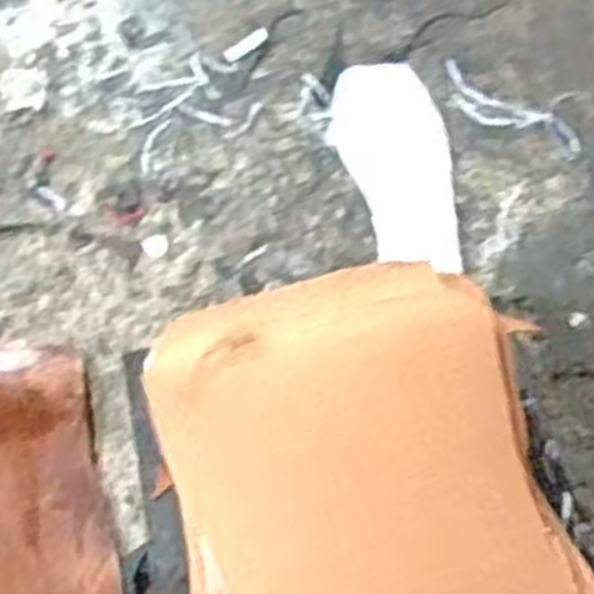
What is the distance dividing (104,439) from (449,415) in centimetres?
26.4

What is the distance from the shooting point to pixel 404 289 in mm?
555

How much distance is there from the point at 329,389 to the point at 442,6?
42.8 centimetres

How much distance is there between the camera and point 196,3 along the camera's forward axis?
32.91 inches

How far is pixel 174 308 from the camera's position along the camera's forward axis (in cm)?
71.7

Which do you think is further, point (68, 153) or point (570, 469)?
point (68, 153)

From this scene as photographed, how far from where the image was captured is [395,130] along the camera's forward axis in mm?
762

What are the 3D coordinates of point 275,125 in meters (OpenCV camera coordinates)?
(-0.017, -0.136, 0.774)

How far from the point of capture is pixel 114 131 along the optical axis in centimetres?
77.9

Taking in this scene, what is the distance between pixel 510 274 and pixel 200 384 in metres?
0.283

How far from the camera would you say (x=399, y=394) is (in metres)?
0.531

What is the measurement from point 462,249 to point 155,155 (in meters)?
0.250

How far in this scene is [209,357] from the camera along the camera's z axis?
53.6cm

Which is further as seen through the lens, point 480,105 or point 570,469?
point 480,105

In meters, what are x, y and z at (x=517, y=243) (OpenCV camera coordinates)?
(0.163, -0.040, 0.721)

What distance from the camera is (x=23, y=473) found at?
0.656m

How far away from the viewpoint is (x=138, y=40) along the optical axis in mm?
815

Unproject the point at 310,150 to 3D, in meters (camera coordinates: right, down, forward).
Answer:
(0.011, -0.115, 0.764)

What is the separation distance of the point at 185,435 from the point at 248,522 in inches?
2.22

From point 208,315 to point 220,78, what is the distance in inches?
11.92
